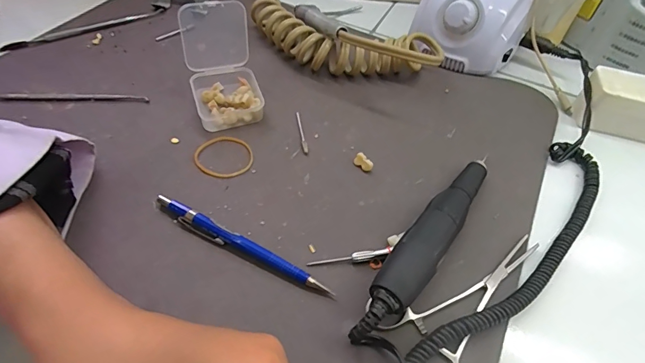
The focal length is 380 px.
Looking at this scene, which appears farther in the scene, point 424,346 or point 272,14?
point 272,14

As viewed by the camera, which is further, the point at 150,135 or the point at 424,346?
the point at 150,135

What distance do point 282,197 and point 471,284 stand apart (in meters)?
0.144

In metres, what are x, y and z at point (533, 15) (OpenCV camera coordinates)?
(0.209, -0.165, 0.381)

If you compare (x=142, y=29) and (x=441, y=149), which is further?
(x=142, y=29)

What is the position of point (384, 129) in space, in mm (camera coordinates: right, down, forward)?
(55, -46, 343)

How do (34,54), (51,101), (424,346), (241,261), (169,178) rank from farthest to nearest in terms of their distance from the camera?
(34,54) → (51,101) → (169,178) → (241,261) → (424,346)

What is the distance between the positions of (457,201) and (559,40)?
289 millimetres

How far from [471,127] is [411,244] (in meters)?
0.158

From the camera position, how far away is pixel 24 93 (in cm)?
32.9

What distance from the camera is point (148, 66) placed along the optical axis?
36.5cm

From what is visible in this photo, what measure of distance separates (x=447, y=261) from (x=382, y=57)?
20.1cm

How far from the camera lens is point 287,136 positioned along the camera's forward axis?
12.71 inches

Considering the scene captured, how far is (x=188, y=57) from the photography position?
32.7cm

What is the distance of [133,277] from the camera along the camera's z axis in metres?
0.243

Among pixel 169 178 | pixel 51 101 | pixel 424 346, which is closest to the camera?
pixel 424 346

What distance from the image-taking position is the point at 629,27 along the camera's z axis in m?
0.373

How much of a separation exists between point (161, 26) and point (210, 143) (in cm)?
17.1

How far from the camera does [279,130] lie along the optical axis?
1.067 ft

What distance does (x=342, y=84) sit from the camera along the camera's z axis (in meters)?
0.377

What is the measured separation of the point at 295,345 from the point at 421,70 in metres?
0.281

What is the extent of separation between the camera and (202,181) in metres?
0.291

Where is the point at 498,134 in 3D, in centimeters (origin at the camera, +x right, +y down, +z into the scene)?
(15.6, -4.2, 34.1)
